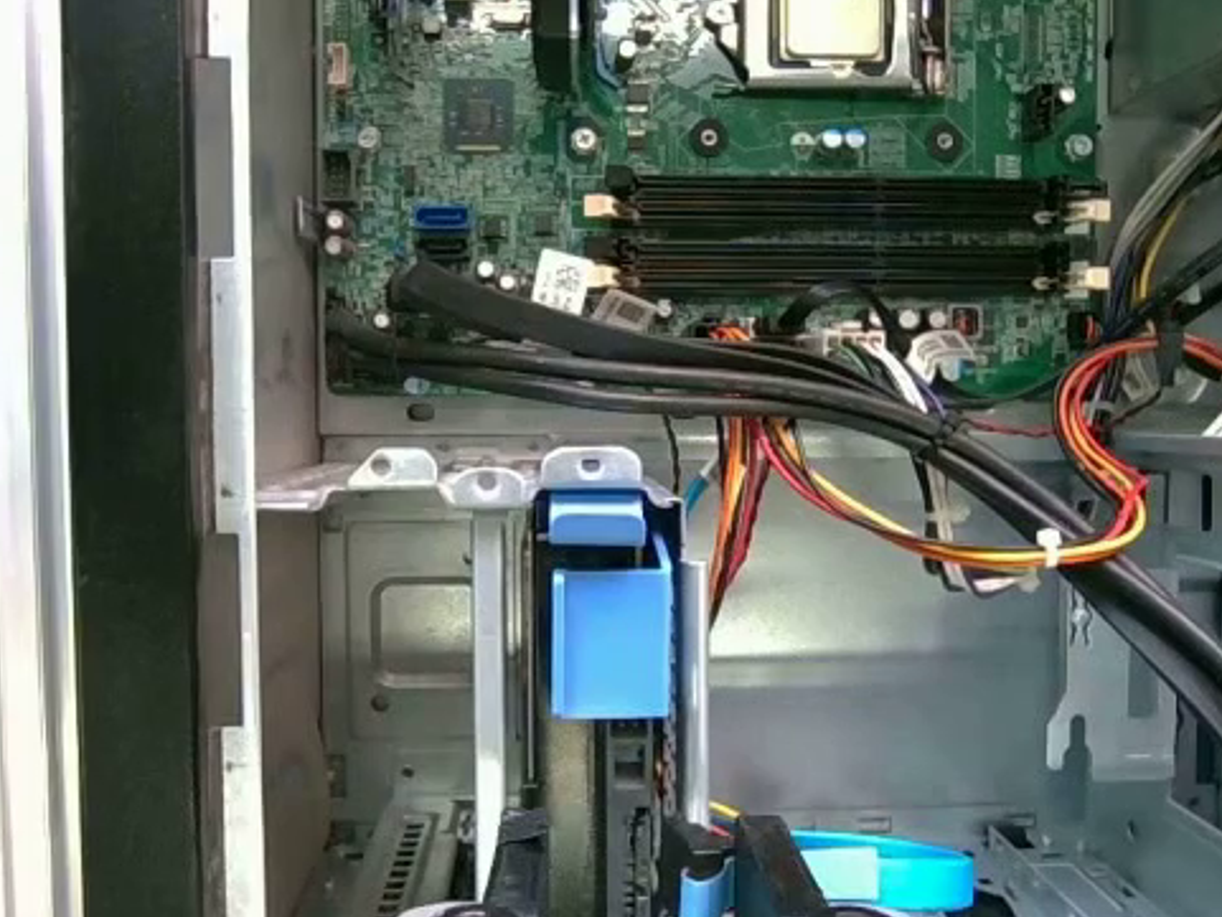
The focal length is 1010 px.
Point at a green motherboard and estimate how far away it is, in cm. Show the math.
Location: (443, 120)
Endpoints: (321, 110), (1093, 110)
Span in the image = 1093 - 321 = 772 px
Physical span ≈ 24.5 cm
Depth = focal length × physical span / span in the image = 1010 × 24.5 / 772 = 32.1 cm
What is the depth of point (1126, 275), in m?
0.312
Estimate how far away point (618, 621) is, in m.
0.177
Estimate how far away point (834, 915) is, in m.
0.115
